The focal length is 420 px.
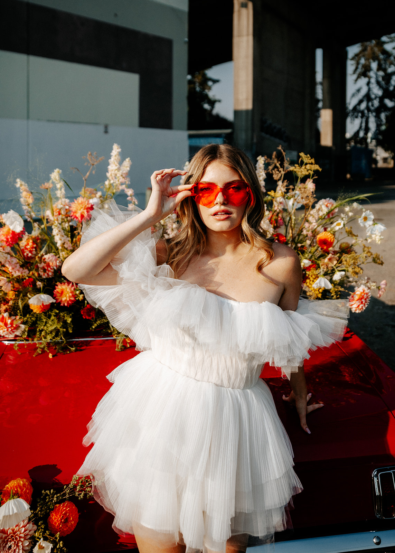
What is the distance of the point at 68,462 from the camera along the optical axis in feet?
4.48

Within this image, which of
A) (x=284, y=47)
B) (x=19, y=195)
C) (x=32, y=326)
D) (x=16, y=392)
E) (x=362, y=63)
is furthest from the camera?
(x=362, y=63)

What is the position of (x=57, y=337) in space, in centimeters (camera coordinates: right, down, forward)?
(-68, 30, 204)

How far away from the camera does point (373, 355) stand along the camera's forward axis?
203 centimetres

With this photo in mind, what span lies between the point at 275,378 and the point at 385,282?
108 centimetres

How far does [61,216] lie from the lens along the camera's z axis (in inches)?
90.3

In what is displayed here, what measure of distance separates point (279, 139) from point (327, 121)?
6.27 meters

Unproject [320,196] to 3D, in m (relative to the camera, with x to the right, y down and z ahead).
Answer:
(0.83, -0.54, 2.81)

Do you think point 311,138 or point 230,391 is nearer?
point 230,391

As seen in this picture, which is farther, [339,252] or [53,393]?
[339,252]

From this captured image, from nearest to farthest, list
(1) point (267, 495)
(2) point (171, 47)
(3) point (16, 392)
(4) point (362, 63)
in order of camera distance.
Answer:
(1) point (267, 495) → (3) point (16, 392) → (2) point (171, 47) → (4) point (362, 63)

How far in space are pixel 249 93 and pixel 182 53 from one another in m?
5.51

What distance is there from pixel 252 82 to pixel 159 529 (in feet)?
50.0

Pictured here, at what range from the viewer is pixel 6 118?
23.8 ft

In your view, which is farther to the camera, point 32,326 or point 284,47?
point 284,47

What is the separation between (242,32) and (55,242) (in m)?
14.5

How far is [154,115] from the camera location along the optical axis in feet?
30.6

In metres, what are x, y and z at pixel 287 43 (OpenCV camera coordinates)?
(3.52, -9.09, 16.33)

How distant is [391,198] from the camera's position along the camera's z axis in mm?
8820

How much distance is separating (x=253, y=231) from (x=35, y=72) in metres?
7.58

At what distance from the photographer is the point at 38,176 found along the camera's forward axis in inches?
102

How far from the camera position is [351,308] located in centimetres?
232

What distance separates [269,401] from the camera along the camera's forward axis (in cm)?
148
